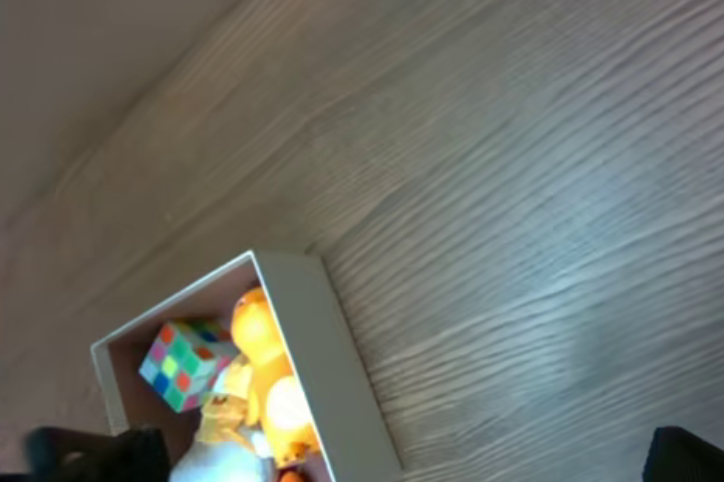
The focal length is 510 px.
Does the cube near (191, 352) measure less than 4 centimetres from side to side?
No.
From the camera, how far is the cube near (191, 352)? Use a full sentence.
The cube near (191, 352) appears at a camera distance of 42.4 centimetres.
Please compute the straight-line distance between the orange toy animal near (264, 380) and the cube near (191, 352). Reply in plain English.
Straight-line distance, the orange toy animal near (264, 380) to the cube near (191, 352): 8.1 centimetres.
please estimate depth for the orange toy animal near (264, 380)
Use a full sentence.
The orange toy animal near (264, 380) appears at a camera distance of 38.8 centimetres.
